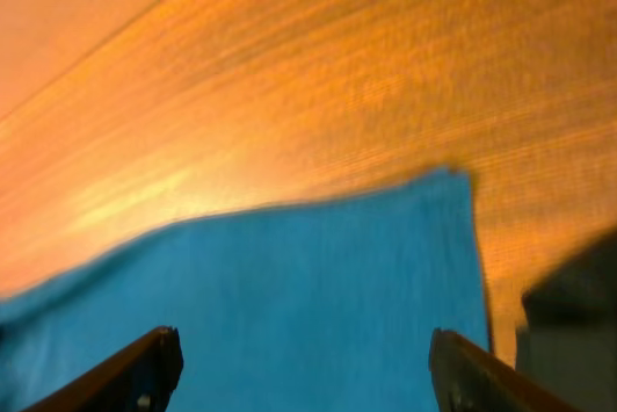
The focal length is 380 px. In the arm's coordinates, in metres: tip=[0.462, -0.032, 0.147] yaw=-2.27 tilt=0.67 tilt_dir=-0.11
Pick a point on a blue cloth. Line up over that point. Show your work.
Blue cloth: pixel (304, 291)
Where the gripper would land: (406, 288)
Gap right in the image: about -0.071 m
Gap up in the image: about -0.006 m
Image right, in the arm's axes = (cos(yaw), sin(yaw)) = (cos(-2.27), sin(-2.27)) = (-0.644, -0.765)
Image up, in the arm's axes = (-sin(yaw), cos(yaw)) = (0.765, -0.644)
Move = gap right * image right + gap up * image up = -0.071 * (-0.644, -0.765) + (-0.006) * (0.765, -0.644) = (0.041, 0.058) m
Goal = tip + move = (0.462, -0.032) + (0.041, 0.058) = (0.503, 0.026) m
Distance to move = sqrt(0.041^2 + 0.058^2) = 0.071 m
Lined up before moving (within 0.02 m)? 0.071 >= 0.02, so no
